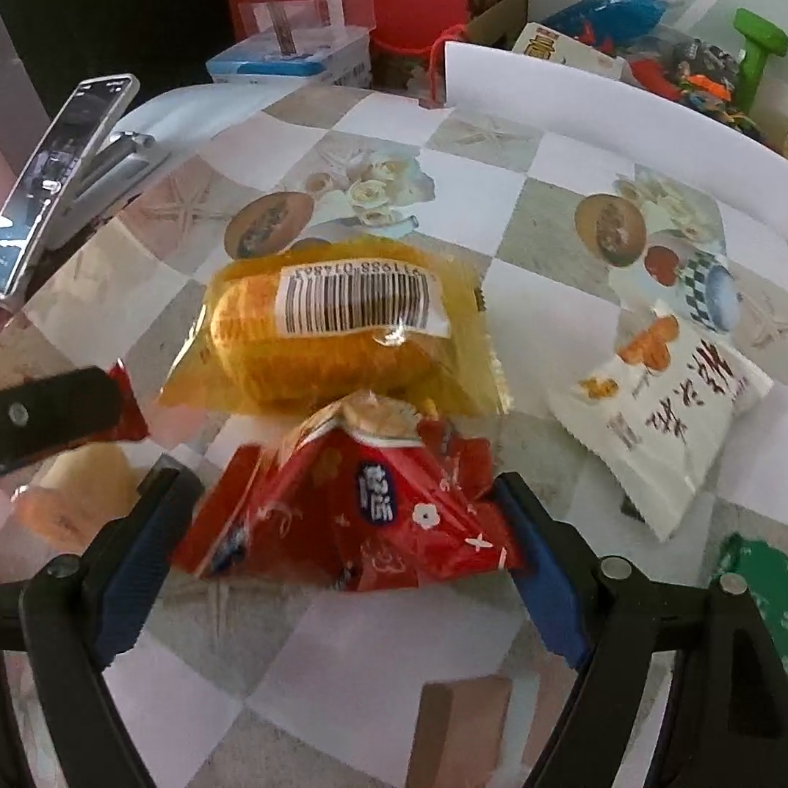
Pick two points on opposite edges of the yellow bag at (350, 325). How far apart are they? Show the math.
Real span ≈ 9.0 cm
Opposite edges: (193, 326), (484, 325)
Apparent span = √((484 - 193)² + (326 - 325)²) = 291 px
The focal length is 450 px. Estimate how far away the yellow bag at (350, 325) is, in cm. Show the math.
Depth = focal length · real span / apparent span = 450 · 9.0 / 291 = 13.9 cm
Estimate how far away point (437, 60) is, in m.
0.29
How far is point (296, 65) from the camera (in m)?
0.33
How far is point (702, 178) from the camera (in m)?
0.21
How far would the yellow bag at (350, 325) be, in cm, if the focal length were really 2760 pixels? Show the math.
Depth = focal length · real span / apparent span = 2760 · 9.0 / 291 = 85.4 cm
